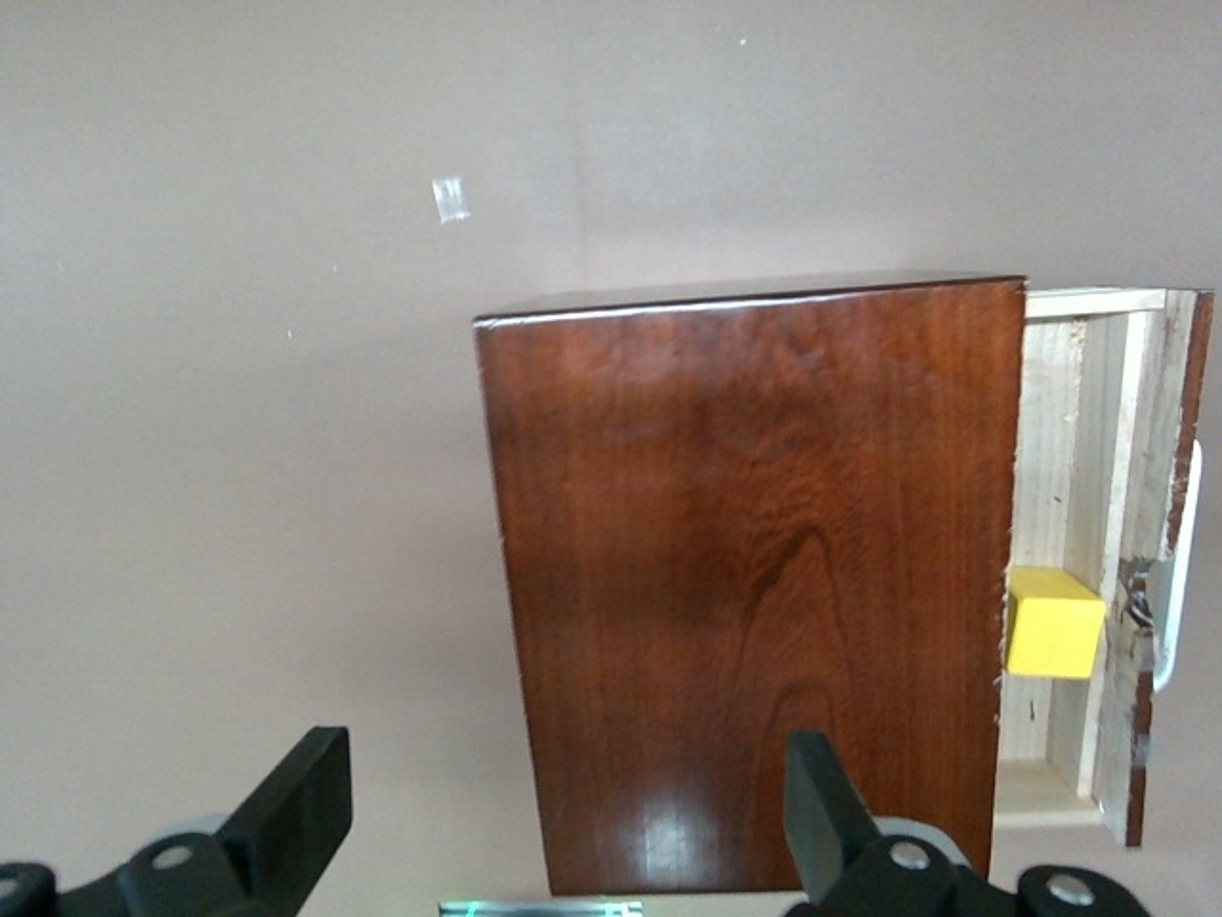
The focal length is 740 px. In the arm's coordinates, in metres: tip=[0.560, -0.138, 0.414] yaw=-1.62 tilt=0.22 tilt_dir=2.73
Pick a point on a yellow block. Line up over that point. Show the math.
Yellow block: pixel (1058, 612)
Where the gripper would land: (628, 468)
Offset right in the picture ~ 0.239 m
Offset up in the picture ~ -0.097 m
Picture right, in the arm's axes = (cos(yaw), sin(yaw)) = (cos(-1.62), sin(-1.62)) = (-0.049, -0.999)
Picture up, in the arm's axes = (-sin(yaw), cos(yaw)) = (0.999, -0.049)
Move = offset right * picture right + offset up * picture up = 0.239 * (-0.049, -0.999) + (-0.097) * (0.999, -0.049) = (-0.109, -0.234) m
Goal = tip + move = (0.560, -0.138) + (-0.109, -0.234) = (0.451, -0.372) m
Length of the move = sqrt((-0.109)**2 + (-0.234)**2) = 0.258 m
Lined up to begin with (within 0.02 m)? 0.258 >= 0.02, so no
